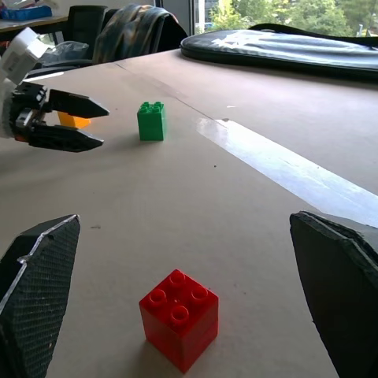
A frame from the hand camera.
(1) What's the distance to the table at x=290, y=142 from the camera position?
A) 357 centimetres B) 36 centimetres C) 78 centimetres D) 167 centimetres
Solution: B
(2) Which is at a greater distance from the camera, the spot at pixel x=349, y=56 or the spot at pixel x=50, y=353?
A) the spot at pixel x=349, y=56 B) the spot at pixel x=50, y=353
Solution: A
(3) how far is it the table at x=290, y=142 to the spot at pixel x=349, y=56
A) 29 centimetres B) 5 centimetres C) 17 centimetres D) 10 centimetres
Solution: A
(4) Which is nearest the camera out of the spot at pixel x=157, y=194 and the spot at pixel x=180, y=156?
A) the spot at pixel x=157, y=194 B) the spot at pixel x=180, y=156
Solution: A
